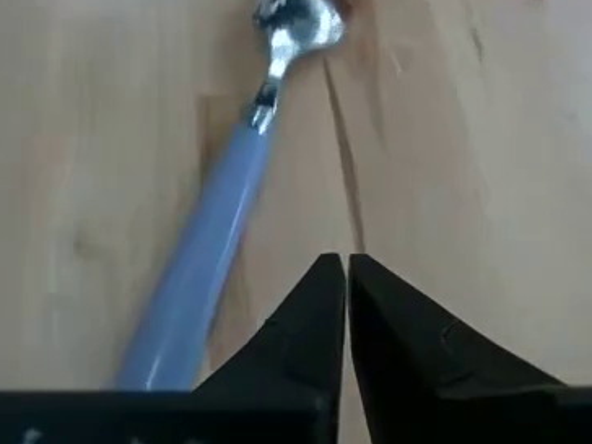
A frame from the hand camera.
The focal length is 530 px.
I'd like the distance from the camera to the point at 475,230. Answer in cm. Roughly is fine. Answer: 16 cm.
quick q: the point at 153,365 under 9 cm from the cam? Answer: No.
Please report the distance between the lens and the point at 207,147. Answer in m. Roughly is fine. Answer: 0.16 m.
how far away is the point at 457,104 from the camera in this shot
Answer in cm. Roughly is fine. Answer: 17 cm.
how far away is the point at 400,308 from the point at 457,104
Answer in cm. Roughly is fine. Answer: 11 cm.
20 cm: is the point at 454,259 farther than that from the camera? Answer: No.
